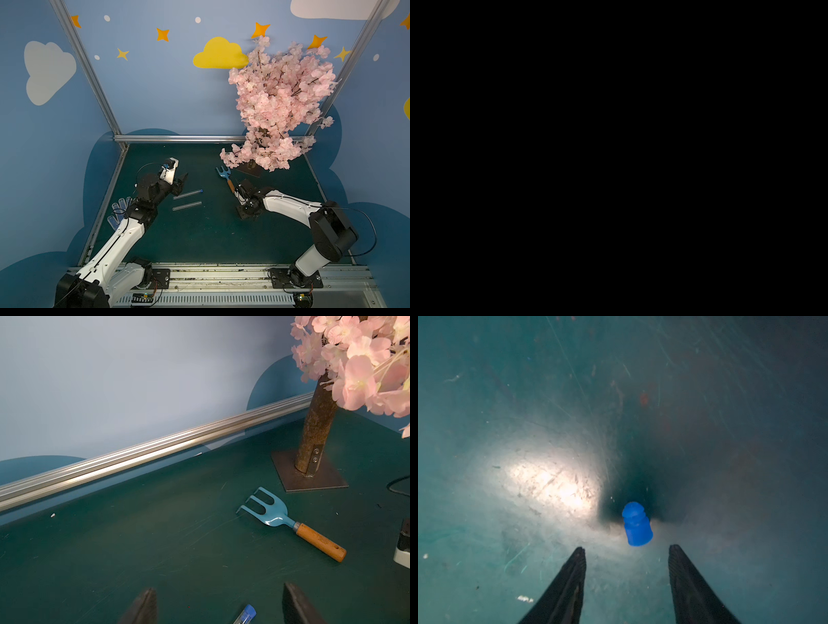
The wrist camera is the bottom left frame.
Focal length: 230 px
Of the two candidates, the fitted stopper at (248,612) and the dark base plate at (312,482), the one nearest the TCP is the fitted stopper.
